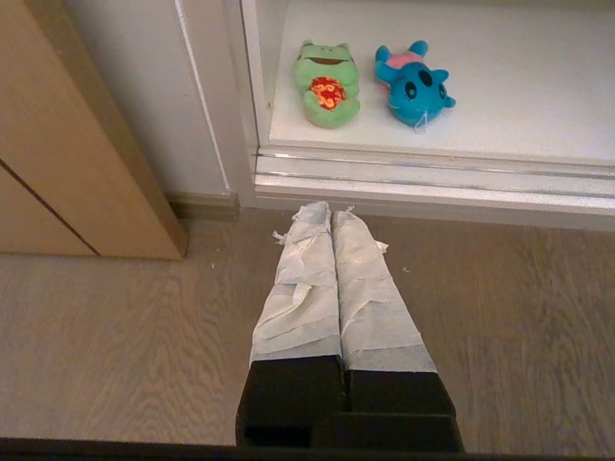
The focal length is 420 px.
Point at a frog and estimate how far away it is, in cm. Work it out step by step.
Location: (325, 71)
Opposite edges: (317, 45), (341, 125)
Span in pixels = √((341 − 317)² + (125 − 45)²) = 84 px
Real span ≈ 16.4 cm
Distance from the camera = focal length × real span / span in pixels = 420 × 16.4 / 84 = 82.0 cm
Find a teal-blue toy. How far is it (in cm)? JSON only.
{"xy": [419, 98], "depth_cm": 73.4}
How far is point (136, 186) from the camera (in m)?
0.52
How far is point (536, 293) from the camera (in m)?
0.73
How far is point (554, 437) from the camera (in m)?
0.63
